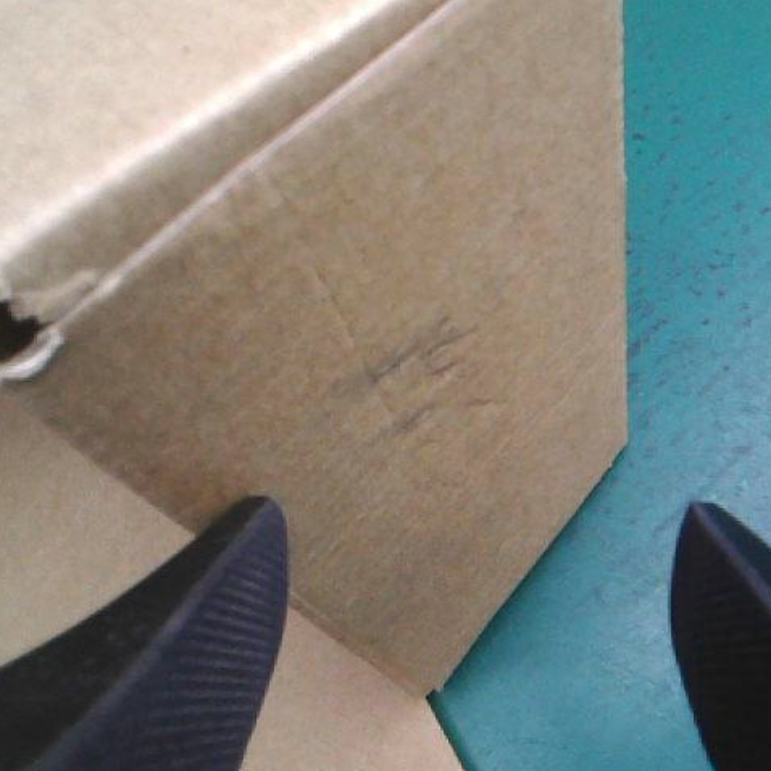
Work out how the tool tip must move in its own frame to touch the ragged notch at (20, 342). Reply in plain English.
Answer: Your fingertips get to the ragged notch at (20, 342) if you move the hand 4.6 cm to the left, 4.5 cm up and 2.7 cm back.
